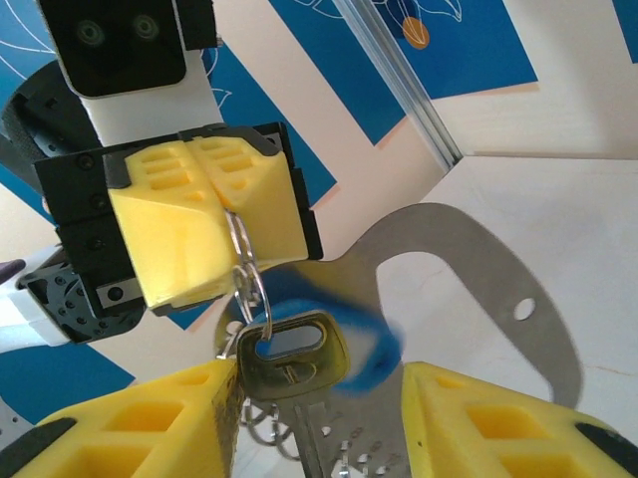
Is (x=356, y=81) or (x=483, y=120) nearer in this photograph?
(x=483, y=120)

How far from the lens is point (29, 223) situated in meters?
0.616

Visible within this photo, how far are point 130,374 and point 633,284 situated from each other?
768mm

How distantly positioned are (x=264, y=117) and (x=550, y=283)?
0.528 metres

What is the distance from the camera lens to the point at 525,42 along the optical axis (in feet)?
1.740

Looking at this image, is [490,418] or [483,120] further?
[483,120]

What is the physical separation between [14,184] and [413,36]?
70.2 cm

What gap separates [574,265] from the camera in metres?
0.458

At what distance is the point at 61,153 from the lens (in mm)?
206

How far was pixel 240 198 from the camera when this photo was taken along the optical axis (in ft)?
0.310

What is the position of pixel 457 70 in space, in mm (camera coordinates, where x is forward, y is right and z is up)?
(671, 241, 291)

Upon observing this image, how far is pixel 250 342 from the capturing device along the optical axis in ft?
0.292

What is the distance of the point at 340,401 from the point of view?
0.345 feet

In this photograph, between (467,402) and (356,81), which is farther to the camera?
(356,81)

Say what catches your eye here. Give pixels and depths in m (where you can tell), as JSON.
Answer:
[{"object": "keyring", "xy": [261, 297]}, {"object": "brass-headed key", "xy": [290, 349], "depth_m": 0.093}]

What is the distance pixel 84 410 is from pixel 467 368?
457mm

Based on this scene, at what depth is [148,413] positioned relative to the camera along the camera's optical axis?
0.072m

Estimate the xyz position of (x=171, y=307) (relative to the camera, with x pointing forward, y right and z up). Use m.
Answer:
(0.106, -0.039, -0.019)
